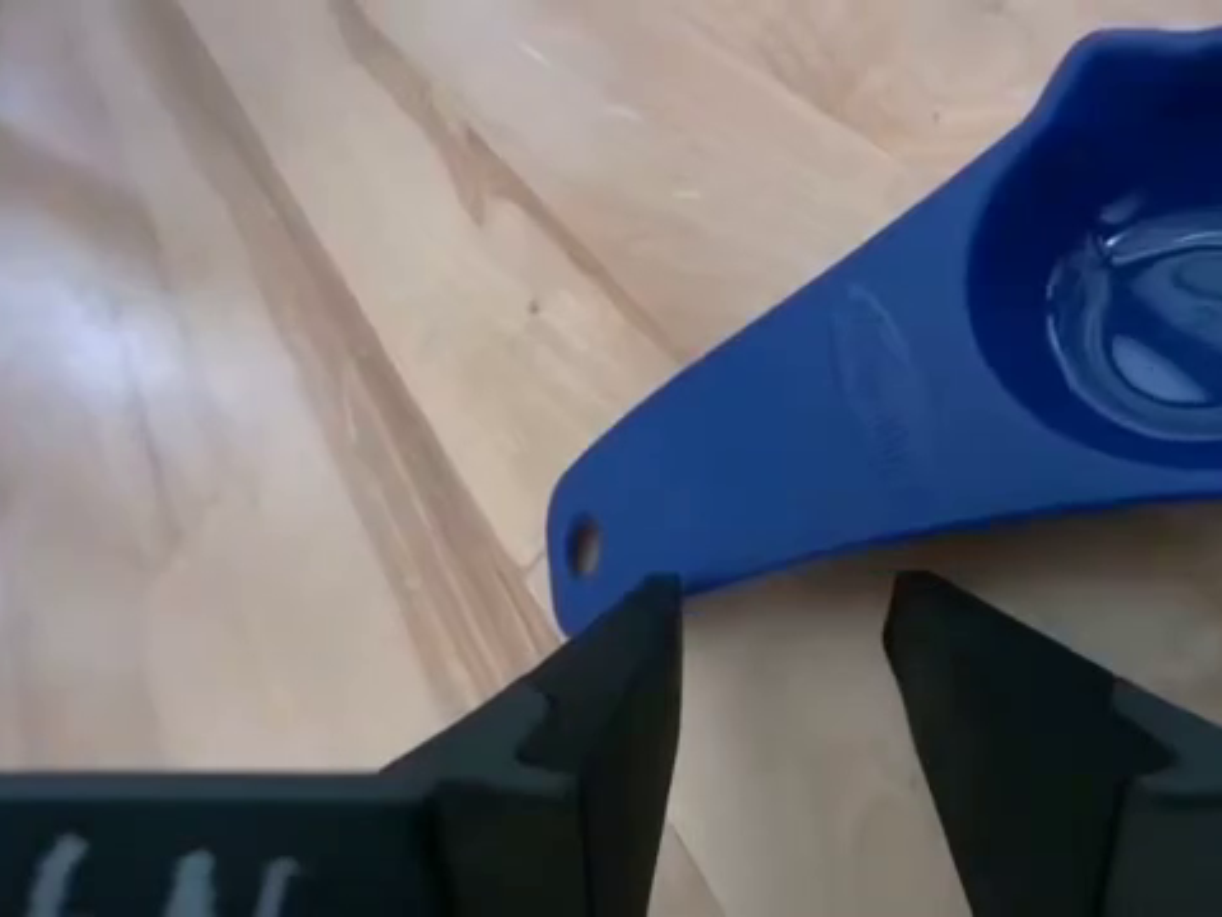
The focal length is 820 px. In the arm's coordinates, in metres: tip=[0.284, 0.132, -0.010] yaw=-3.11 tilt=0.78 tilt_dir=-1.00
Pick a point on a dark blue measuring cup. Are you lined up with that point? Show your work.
Dark blue measuring cup: at (1215, 281)
Spot straight below the gripper: (798, 608)
Offset right in the picture ≈ 0.054 m
Offset up in the picture ≈ 0.031 m
Picture right, in the arm's axes = (cos(yaw), sin(yaw)) = (cos(-3.11), sin(-3.11)) = (-1.000, -0.032)
Picture up, in the arm's axes = (-sin(yaw), cos(yaw)) = (0.032, -1.000)
Move = offset right × picture right + offset up × picture up = 0.054 × (-1.000, -0.032) + 0.031 × (0.032, -1.000) = (-0.053, -0.033) m
Target = tip + move = (0.284, 0.132) + (-0.053, -0.033) = (0.231, 0.099) m
Distance to move = √((-0.053)² + (-0.033)²) = 0.062 m
Lined up (within 0.02 m)? 0.062 ≥ 0.02, so no
